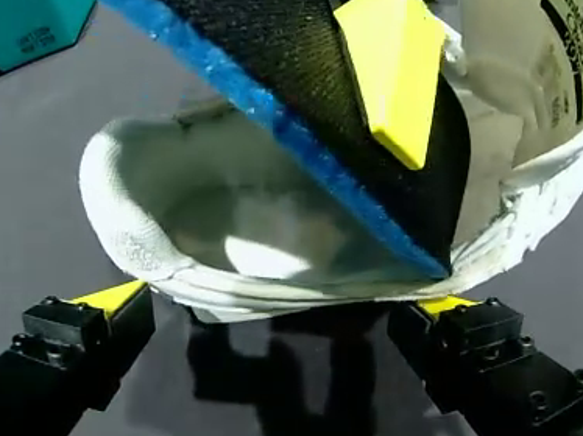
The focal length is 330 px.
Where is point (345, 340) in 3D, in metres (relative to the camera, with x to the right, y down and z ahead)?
(0.029, 0.068, 0.172)

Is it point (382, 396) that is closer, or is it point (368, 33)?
point (368, 33)

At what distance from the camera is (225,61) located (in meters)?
0.034

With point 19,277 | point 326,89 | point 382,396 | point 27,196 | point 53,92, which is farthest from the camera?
point 53,92

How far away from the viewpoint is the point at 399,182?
0.060m

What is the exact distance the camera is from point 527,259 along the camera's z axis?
0.181 metres

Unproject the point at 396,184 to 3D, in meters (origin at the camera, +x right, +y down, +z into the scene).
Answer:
(0.019, -0.006, 0.059)

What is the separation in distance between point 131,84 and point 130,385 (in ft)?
0.751

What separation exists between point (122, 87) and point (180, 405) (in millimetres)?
244

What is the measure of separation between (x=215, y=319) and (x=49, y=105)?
0.252 meters

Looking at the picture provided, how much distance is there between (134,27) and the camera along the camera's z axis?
26.7cm

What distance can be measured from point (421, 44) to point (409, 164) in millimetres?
27

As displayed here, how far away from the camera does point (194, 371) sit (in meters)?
0.167

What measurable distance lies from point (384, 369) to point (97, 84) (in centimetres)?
31.0

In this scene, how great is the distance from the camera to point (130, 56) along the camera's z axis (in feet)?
0.822

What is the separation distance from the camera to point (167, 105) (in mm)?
229

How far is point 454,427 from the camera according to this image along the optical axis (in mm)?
149

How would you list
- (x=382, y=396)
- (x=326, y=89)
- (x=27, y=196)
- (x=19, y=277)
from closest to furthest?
(x=326, y=89), (x=382, y=396), (x=19, y=277), (x=27, y=196)

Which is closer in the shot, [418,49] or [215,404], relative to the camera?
[418,49]

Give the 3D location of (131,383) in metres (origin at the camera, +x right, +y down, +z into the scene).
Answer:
(-0.093, 0.103, 0.163)

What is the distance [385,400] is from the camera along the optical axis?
159mm

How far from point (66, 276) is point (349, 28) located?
22.2 centimetres

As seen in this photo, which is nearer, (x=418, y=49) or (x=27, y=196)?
(x=418, y=49)
